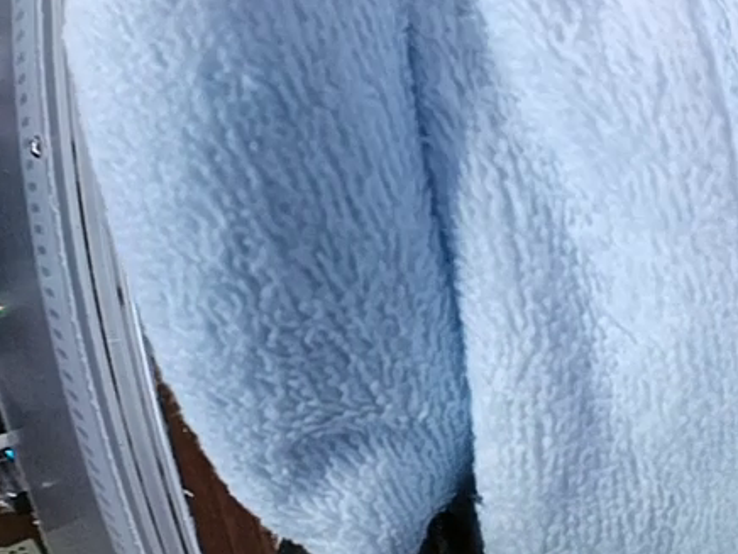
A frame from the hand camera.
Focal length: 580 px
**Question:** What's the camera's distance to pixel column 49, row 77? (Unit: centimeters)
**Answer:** 21.3 cm

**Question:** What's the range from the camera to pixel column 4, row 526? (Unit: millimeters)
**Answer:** 1837 mm

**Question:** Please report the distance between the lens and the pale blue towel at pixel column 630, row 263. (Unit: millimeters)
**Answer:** 62 mm

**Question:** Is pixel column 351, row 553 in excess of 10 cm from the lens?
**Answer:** no

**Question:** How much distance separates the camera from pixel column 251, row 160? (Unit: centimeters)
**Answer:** 5.6 cm

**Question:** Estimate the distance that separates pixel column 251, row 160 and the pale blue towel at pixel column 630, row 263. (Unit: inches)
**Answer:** 1.7 in

